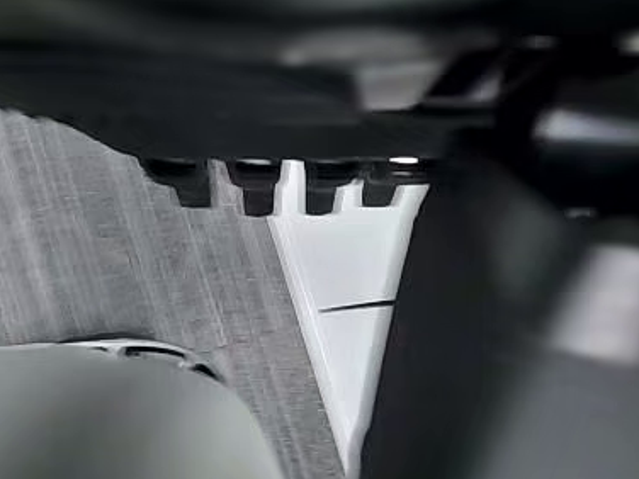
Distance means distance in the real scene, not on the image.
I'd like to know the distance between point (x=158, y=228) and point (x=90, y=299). 11.0cm
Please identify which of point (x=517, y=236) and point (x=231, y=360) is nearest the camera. Point (x=517, y=236)
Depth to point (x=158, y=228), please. 56.9cm
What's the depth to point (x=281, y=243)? 59.4cm
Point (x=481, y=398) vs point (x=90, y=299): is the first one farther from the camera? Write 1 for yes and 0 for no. 0
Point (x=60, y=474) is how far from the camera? 5.9cm
